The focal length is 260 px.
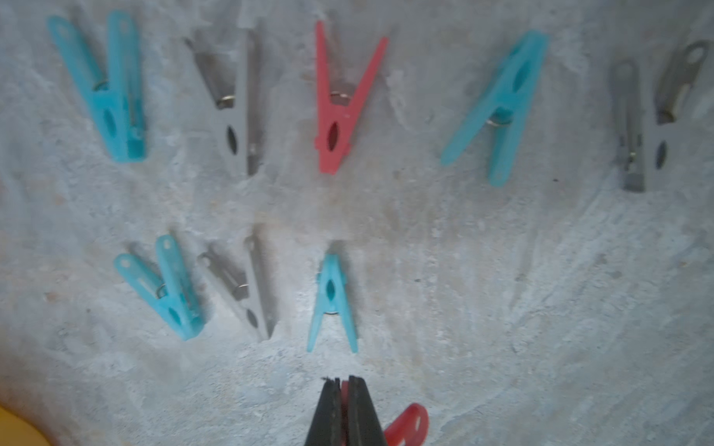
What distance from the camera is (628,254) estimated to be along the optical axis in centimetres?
14.7

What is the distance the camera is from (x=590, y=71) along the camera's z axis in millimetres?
126

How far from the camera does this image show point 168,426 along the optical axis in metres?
0.170

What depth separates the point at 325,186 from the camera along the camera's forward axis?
13.5 centimetres

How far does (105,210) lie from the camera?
0.442ft

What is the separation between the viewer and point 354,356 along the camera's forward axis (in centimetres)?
16.0

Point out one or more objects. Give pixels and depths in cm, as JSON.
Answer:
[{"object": "red clothespin", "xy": [405, 430], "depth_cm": 9.2}]

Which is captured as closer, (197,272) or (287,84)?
(287,84)

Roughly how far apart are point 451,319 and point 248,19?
0.573 ft

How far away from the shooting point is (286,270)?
14.6 centimetres

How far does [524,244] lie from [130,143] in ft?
0.663

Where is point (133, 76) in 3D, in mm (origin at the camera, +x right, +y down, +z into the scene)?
(-100, -61, 116)

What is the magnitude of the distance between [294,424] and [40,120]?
0.216 metres

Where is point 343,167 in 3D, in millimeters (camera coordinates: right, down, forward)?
(-7, -25, 133)

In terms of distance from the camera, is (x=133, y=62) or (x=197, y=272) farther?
(x=197, y=272)

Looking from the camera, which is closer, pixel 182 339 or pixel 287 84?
pixel 287 84

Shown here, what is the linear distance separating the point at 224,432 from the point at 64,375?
113mm

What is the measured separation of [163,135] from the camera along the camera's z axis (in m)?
0.127
